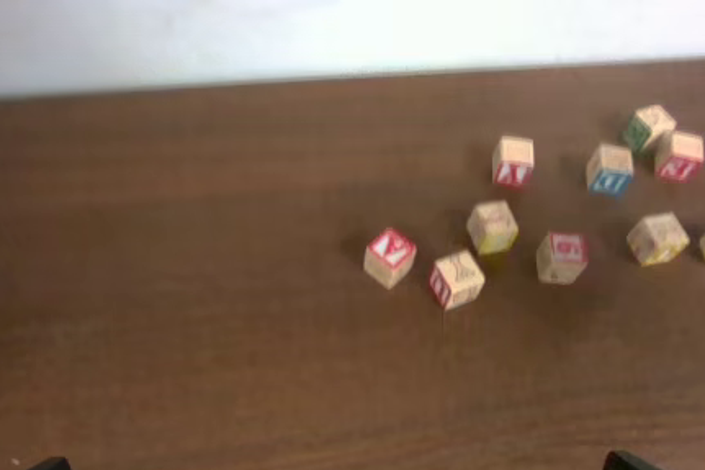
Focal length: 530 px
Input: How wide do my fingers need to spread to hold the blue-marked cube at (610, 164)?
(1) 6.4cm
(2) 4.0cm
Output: 2
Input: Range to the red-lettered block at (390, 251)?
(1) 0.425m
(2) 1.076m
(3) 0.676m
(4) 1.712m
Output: 1
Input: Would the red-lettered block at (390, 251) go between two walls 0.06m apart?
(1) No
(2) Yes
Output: 2
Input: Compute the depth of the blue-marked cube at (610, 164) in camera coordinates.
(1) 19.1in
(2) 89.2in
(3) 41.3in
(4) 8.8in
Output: 1
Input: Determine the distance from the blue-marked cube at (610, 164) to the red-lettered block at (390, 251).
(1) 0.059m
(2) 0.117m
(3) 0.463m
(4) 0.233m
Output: 4
